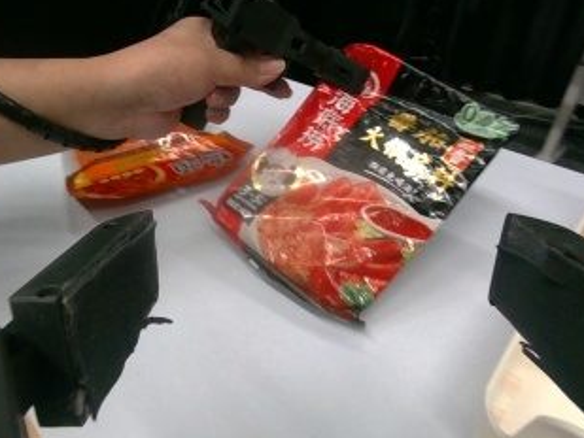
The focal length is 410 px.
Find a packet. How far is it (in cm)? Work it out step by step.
Location: (331, 210)
Edges: (270, 277), (431, 80)
Span in pixels = √((431 − 270)² + (277 − 80)²) = 254 px
Physical span ≈ 19.9 cm
Depth = focal length × physical span / span in pixels = 410 × 19.9 / 254 = 32.1 cm
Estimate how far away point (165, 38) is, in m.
0.290
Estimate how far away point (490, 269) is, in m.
0.322
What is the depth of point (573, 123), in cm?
185.9
